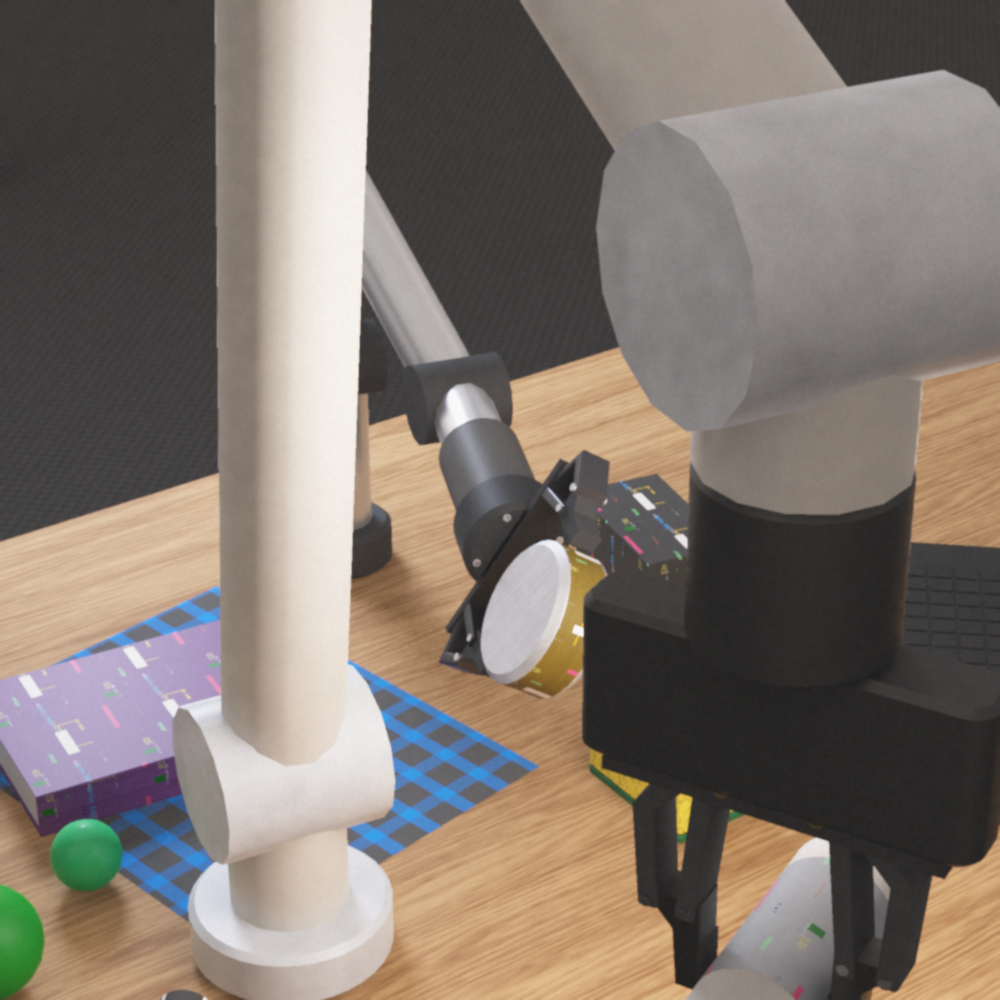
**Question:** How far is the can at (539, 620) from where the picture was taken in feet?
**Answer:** The depth is 4.1 ft.

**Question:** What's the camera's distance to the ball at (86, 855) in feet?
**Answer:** Close to 4.5 ft.

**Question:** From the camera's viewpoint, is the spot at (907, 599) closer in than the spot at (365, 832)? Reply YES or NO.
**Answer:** NO

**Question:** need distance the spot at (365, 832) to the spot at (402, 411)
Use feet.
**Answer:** I'd say 7.1 ft.

